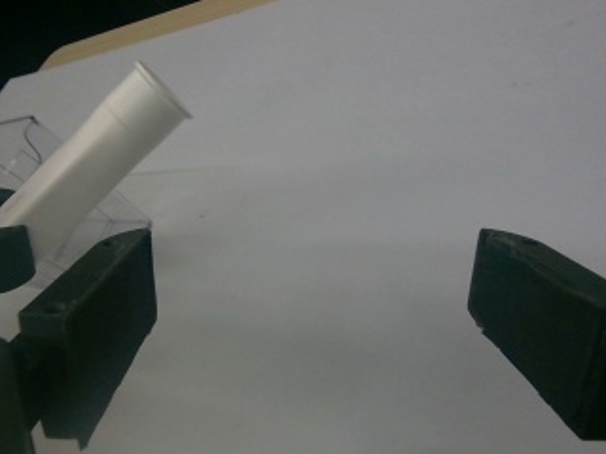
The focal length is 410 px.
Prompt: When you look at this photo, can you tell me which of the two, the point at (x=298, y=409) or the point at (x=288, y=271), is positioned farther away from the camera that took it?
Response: Comparing the point at (x=298, y=409) with the point at (x=288, y=271), the object at greater depth is the point at (x=288, y=271).

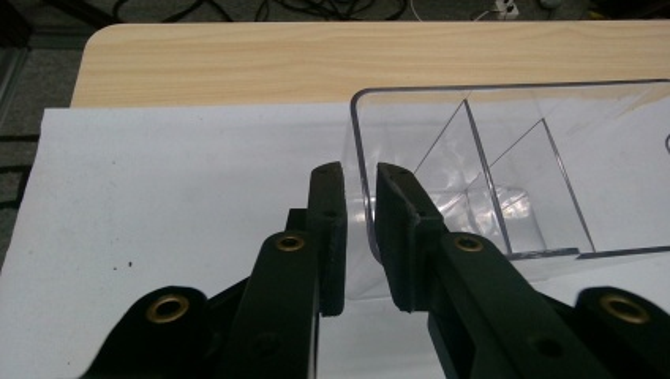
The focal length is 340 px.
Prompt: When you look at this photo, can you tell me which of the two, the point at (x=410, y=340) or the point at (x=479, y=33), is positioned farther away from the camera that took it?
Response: Comparing the point at (x=410, y=340) with the point at (x=479, y=33), the object at greater depth is the point at (x=479, y=33).

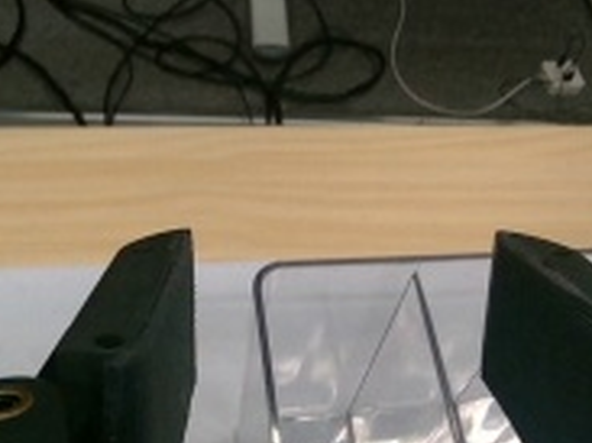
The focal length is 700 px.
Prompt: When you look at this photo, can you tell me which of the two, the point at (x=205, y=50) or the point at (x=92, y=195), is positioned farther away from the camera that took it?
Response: Comparing the point at (x=205, y=50) with the point at (x=92, y=195), the object at greater depth is the point at (x=205, y=50).

